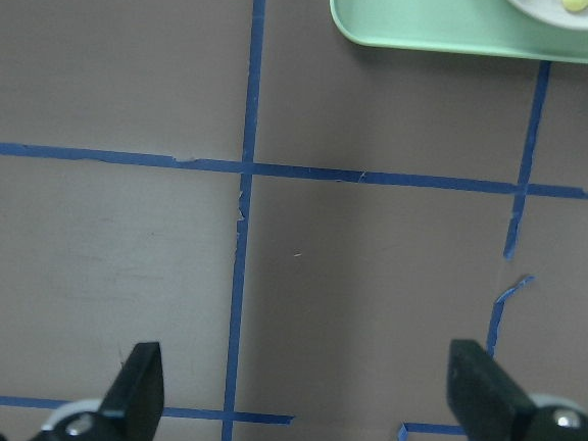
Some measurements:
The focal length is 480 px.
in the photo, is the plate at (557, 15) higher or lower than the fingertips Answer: Higher.
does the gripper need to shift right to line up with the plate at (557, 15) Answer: Yes.
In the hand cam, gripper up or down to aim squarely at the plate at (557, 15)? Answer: up
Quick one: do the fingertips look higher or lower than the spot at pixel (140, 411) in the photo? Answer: Higher.
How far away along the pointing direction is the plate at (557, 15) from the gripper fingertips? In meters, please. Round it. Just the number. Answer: 0.26
